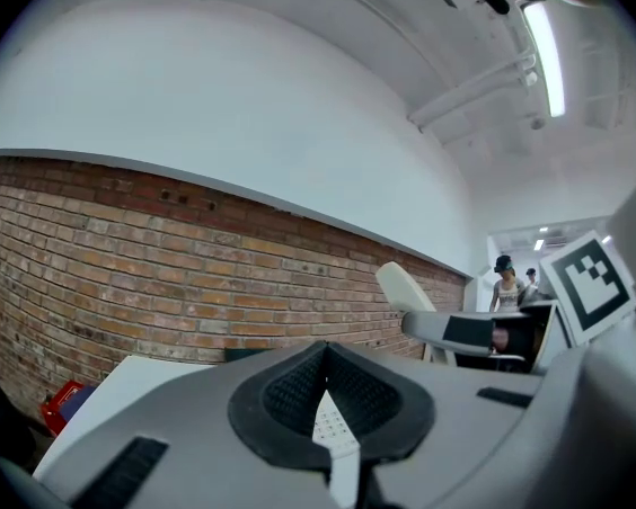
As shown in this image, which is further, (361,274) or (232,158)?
(361,274)

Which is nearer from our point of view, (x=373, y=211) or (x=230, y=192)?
(x=230, y=192)

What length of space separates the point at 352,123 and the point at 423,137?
1214mm

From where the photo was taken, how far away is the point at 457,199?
70.25 inches

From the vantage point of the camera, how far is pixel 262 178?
1.956 feet

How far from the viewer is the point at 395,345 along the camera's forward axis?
43.58 inches

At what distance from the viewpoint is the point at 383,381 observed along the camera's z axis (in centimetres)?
5.9

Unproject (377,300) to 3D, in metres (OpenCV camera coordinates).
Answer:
(0.381, 0.296, 1.038)

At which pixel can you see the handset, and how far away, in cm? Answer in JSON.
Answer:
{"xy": [402, 289], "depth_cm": 16.3}

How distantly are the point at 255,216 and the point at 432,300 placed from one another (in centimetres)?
169.2

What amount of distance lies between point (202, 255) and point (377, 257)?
0.958 m

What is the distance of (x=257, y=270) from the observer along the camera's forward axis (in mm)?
698

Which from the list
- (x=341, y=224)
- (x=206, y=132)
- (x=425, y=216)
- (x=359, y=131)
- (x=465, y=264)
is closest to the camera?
(x=206, y=132)

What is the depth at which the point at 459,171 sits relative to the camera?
6.994 ft

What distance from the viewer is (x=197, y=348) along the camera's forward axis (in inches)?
21.31

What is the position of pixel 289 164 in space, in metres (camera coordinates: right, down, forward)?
(-0.121, -0.371, 0.656)

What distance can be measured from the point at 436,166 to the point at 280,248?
6.345ft

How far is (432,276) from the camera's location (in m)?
1.463
